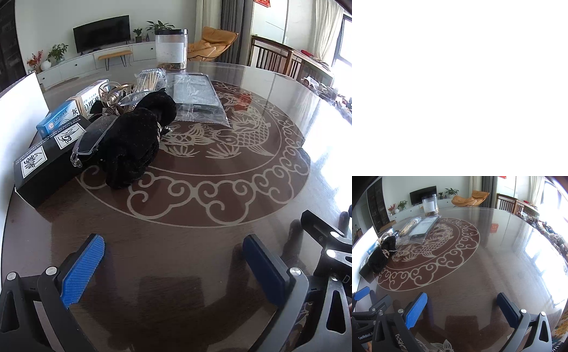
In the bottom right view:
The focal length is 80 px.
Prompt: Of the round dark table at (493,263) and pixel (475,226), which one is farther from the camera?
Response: pixel (475,226)

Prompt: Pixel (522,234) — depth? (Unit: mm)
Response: 243

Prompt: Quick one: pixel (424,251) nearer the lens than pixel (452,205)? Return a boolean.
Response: true

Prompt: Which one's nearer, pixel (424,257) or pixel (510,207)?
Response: pixel (424,257)

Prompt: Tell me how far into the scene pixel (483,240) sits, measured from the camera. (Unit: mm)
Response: 197

